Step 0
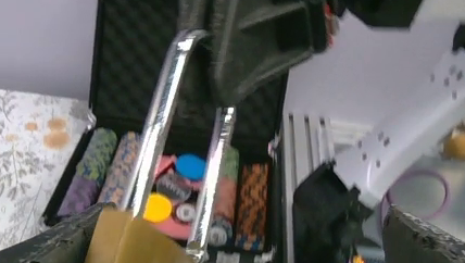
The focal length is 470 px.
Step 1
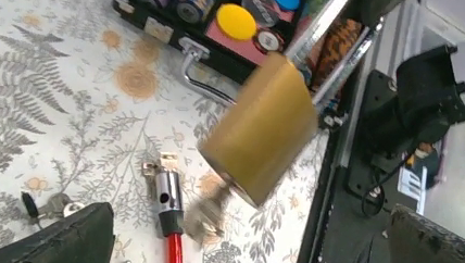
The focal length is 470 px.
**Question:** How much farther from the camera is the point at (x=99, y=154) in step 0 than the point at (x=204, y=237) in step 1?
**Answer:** 21.9 cm

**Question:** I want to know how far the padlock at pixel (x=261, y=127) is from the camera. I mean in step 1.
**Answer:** Approximately 16.3 cm

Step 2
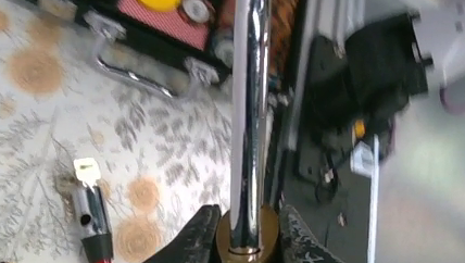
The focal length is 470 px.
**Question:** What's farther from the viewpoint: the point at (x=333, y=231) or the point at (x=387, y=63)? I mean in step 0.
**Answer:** The point at (x=387, y=63)

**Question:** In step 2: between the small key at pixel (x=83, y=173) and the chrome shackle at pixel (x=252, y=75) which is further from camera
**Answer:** The small key

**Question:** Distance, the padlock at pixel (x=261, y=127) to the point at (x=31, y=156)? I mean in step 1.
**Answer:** Approximately 33.8 cm

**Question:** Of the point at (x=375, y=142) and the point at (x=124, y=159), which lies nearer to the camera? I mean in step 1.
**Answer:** The point at (x=124, y=159)

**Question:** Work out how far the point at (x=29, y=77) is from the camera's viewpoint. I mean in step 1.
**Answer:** Approximately 47.0 cm

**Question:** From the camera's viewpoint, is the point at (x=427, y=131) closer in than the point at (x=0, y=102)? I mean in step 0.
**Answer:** Yes

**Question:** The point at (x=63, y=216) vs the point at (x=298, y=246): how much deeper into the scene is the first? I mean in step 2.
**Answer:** Approximately 28.0 cm

